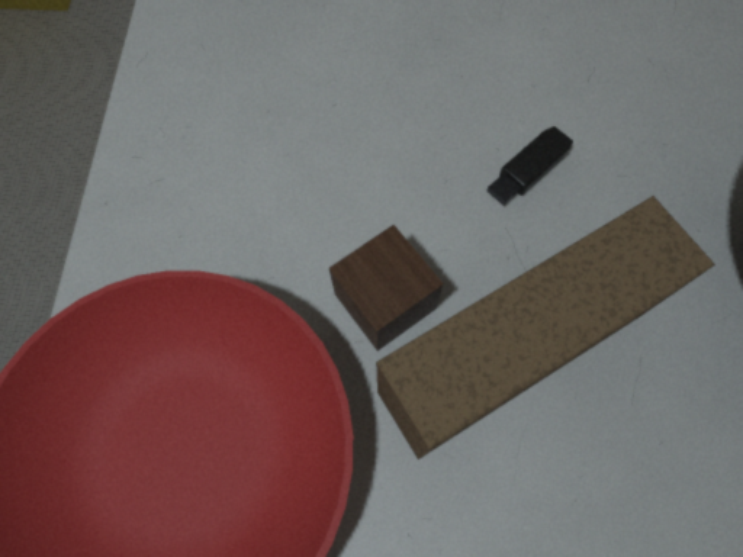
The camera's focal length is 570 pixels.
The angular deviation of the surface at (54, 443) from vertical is 55 deg.
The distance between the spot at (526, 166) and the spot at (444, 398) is 14.5 cm.
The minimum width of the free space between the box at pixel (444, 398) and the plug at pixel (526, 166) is 4.6 cm.
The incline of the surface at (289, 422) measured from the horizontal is 30 deg.
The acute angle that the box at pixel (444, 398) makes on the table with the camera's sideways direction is 31 deg.
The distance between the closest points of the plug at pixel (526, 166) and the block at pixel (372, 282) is 5.9 cm.
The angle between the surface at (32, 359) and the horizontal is 60 deg.
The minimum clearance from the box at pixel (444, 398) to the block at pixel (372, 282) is 1.6 cm.
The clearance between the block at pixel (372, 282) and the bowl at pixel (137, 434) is 2.0 cm.
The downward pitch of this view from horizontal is 69 deg.
